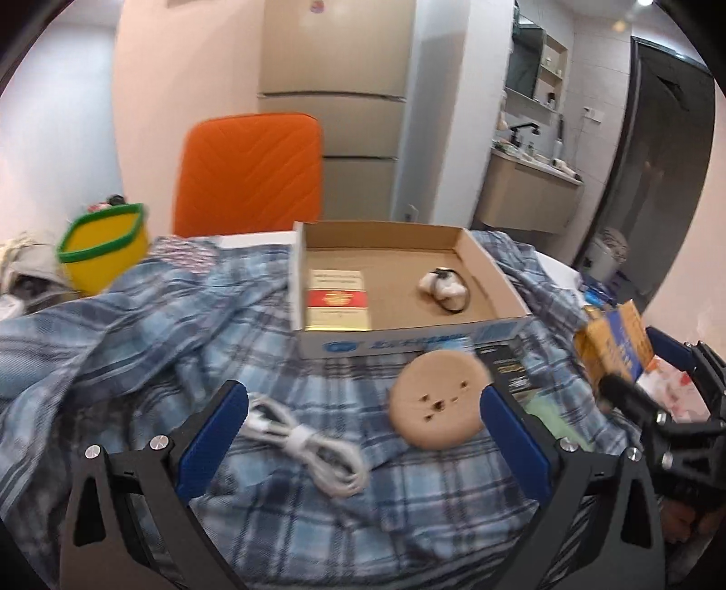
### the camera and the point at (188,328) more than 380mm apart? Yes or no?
no

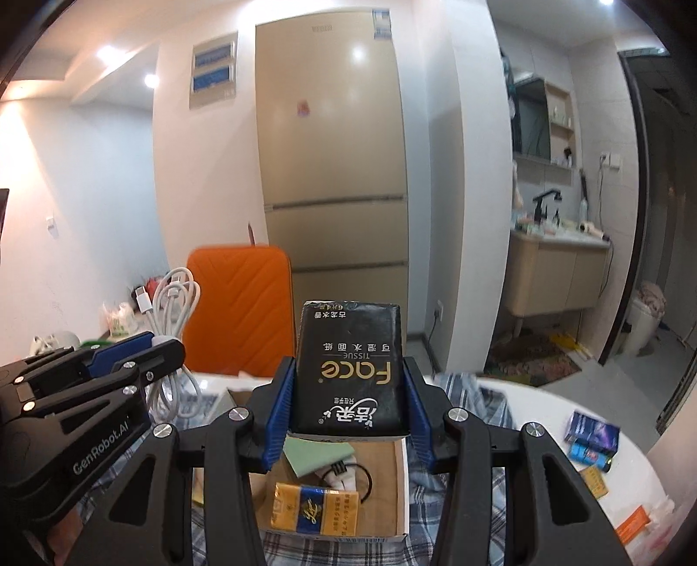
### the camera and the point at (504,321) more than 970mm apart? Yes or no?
yes

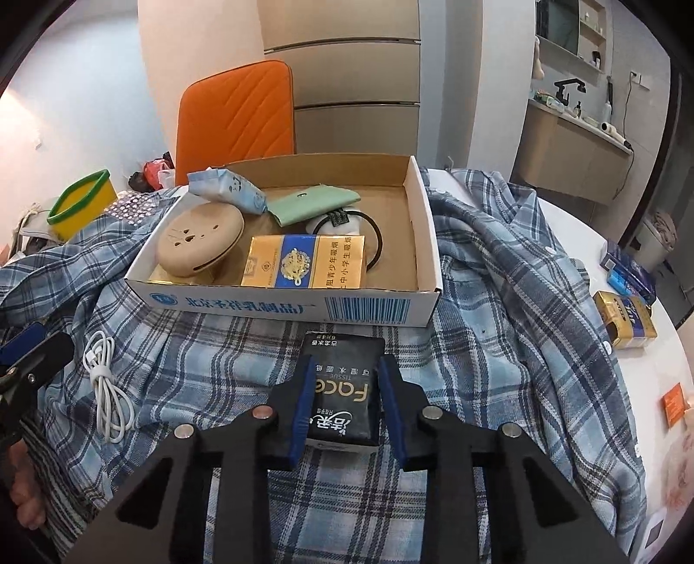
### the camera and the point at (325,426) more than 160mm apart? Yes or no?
no

